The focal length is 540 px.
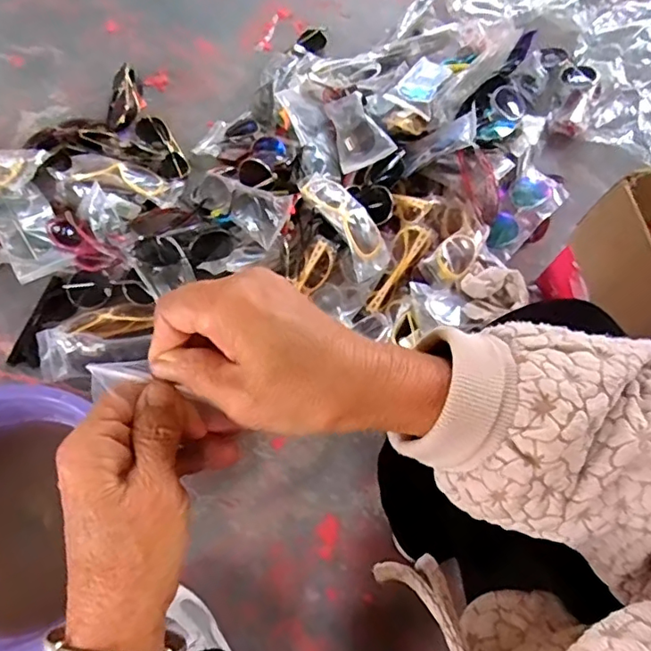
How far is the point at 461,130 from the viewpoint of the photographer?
2.572ft

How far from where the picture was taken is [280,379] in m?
0.226

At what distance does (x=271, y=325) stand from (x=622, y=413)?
0.162 meters

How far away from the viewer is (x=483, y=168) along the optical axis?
0.805 meters

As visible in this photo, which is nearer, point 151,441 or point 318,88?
point 151,441

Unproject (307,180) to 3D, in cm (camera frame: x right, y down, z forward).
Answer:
(-2.7, -21.3, 79.6)

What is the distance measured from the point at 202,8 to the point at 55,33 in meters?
0.273

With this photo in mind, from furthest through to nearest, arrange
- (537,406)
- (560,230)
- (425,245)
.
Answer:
(560,230) → (425,245) → (537,406)

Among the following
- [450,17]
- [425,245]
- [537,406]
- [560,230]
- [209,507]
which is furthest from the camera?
[450,17]

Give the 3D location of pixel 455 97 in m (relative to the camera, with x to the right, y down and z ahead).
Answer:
(0.199, -0.350, 0.834)

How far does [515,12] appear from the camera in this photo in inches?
38.19

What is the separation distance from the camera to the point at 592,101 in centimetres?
98.0

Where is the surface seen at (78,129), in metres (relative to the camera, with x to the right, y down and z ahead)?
(-0.392, -0.311, 0.862)

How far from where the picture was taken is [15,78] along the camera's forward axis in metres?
0.918

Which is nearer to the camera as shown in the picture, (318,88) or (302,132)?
(302,132)

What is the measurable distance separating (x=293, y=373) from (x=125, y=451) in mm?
85

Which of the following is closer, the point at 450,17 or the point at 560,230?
the point at 560,230

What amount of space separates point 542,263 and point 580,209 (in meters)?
0.129

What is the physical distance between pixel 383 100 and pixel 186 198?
0.332 m

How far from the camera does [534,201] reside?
2.798 ft

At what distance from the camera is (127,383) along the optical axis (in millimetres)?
255

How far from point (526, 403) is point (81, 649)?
208 mm

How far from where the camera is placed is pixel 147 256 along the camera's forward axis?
76.1cm
